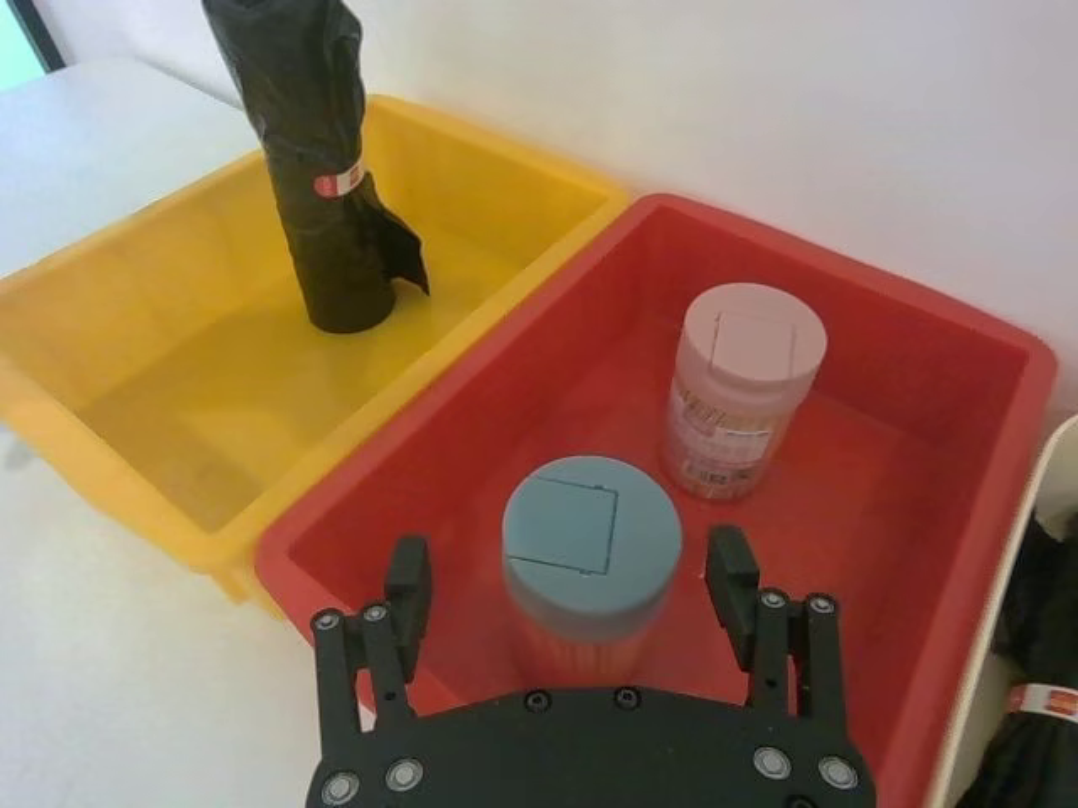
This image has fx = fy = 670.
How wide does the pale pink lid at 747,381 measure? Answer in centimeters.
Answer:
I'd estimate 4.7 cm.
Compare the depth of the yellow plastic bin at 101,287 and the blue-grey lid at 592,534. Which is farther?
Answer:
Looks like the yellow plastic bin.
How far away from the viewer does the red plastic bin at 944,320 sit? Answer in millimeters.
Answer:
Roughly 259 mm from the viewpoint.
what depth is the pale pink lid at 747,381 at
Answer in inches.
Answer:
8.7 in from the camera.
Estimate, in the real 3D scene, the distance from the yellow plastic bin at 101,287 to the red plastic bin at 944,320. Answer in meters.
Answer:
0.360 m
